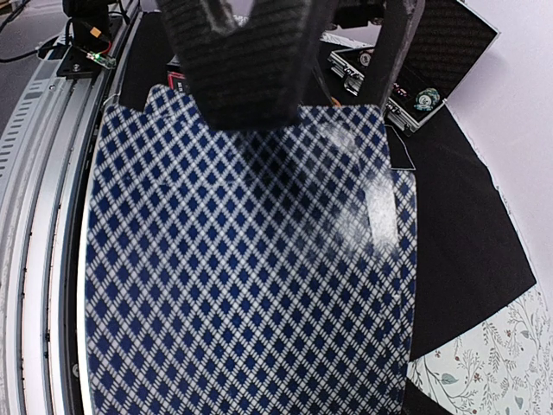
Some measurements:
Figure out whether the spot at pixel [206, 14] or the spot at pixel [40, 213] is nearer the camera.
I'd say the spot at pixel [206, 14].
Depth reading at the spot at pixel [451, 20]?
Looks like 43.9 cm.
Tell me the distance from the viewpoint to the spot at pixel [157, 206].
The camera is 5.2 cm from the spot at pixel [157, 206].
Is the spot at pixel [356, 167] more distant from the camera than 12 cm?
No.
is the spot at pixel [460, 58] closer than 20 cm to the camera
No.
